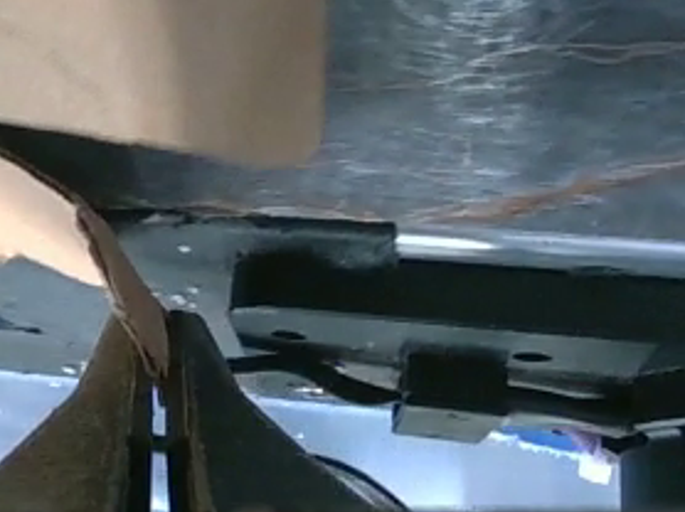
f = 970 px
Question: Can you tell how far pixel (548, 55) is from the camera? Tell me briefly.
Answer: Relative to the camera, pixel (548, 55) sits at a depth of 0.096 meters.

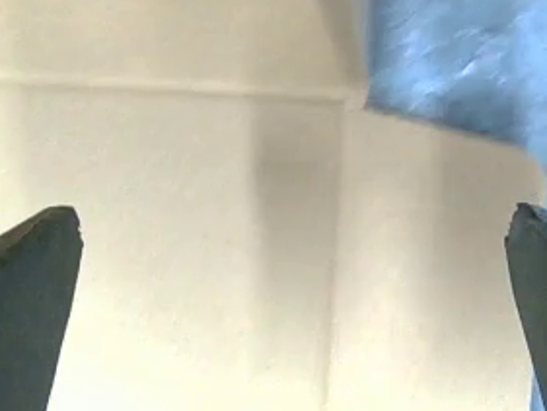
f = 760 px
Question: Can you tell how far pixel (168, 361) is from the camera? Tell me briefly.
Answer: Relative to the camera, pixel (168, 361) sits at a depth of 0.236 meters.

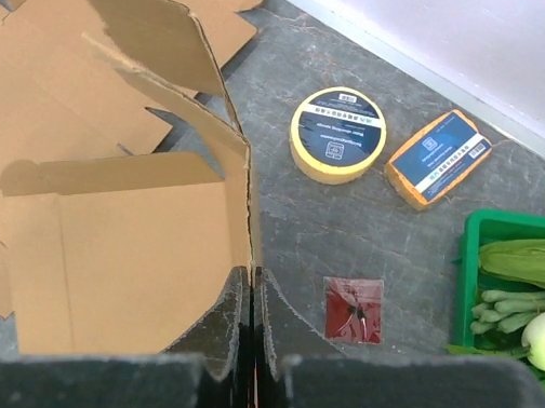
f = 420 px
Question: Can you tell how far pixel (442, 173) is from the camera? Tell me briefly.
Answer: Relative to the camera, pixel (442, 173) sits at a depth of 0.478 meters.

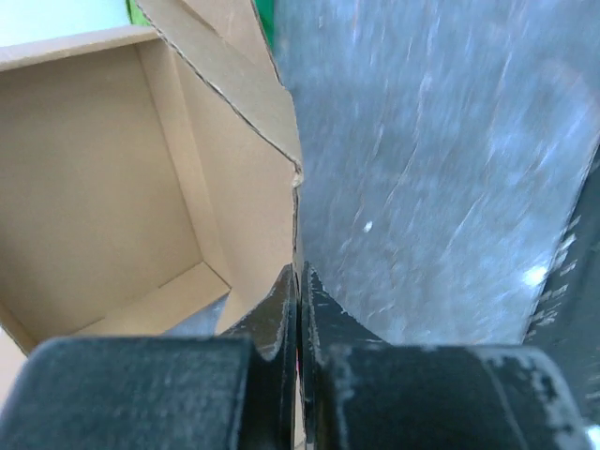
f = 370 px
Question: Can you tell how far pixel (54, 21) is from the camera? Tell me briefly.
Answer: Relative to the camera, pixel (54, 21) sits at a depth of 0.585 meters.

